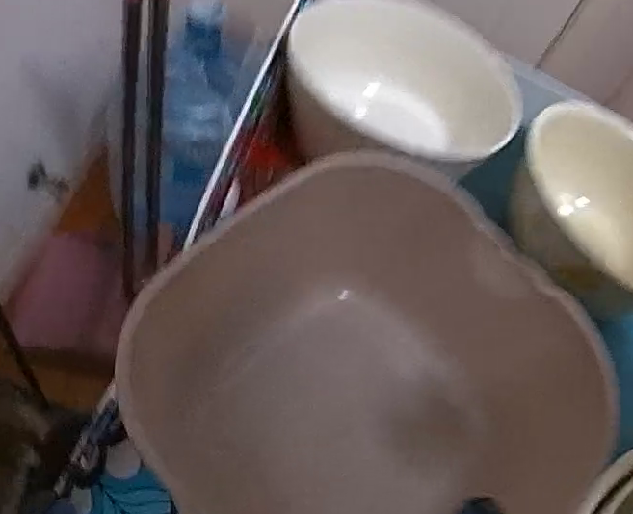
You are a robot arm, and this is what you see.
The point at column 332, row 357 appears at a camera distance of 20.4 cm.
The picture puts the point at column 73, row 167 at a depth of 94.1 cm.
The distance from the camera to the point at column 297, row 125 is 24.0 cm.
